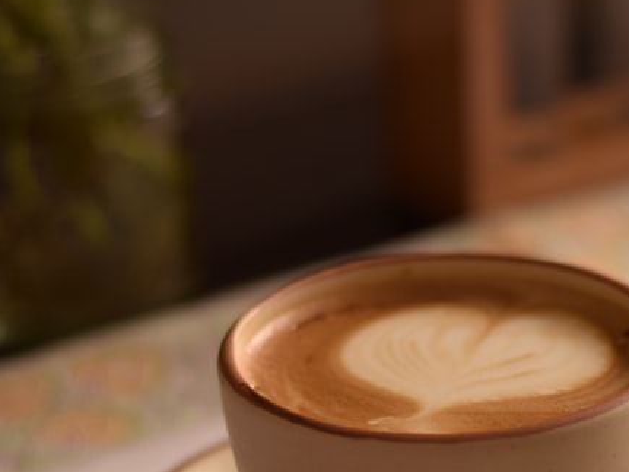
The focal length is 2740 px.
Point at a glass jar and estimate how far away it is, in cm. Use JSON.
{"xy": [59, 186], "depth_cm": 77.8}
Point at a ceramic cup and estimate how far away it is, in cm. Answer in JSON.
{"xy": [473, 433], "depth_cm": 53.8}
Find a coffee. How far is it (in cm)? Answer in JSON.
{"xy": [451, 354], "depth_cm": 59.2}
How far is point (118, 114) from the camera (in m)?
0.781
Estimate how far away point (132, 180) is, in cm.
78.9
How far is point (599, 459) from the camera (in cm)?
54.9
